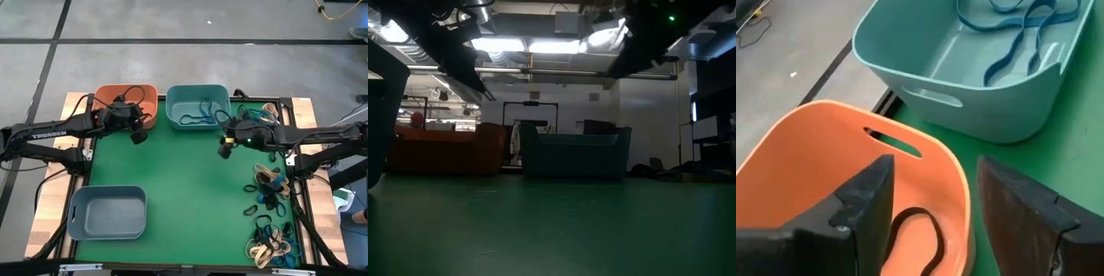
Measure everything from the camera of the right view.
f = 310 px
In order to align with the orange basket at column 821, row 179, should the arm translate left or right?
I'd say left.
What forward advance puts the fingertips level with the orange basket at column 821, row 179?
That'd be 173 millimetres.
